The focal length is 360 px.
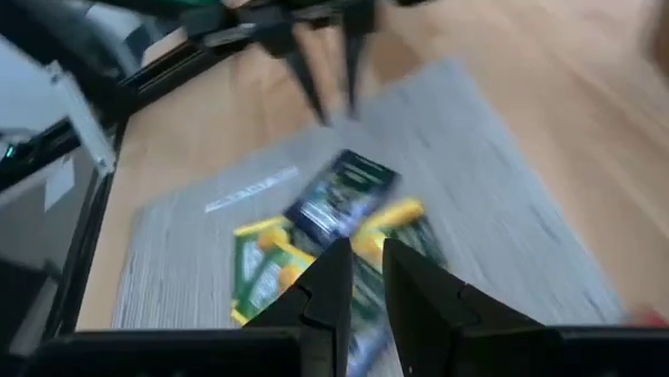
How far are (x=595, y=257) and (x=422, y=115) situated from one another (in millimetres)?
151

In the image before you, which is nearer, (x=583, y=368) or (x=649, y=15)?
(x=583, y=368)

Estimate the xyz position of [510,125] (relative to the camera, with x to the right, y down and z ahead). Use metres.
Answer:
(0.120, -0.043, 0.245)

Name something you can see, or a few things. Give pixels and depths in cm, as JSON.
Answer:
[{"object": "black sachet", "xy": [342, 200], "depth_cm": 27.3}]

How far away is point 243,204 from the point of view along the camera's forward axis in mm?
320

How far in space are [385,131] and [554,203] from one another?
133 millimetres

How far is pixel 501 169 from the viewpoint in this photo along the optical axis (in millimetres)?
232

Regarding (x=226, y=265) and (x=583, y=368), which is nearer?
(x=583, y=368)

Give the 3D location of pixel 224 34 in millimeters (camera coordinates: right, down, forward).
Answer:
(-79, -110, 258)

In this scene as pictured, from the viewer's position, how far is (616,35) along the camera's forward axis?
24.6 centimetres

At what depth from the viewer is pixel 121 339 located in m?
0.034

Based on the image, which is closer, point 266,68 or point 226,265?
point 226,265

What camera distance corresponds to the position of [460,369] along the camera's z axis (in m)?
0.056

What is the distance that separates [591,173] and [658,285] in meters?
0.067

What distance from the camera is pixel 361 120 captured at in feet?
1.020

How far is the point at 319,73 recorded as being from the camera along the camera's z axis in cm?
37.5

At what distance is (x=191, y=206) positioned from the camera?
0.351 meters

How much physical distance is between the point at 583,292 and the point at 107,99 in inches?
22.26
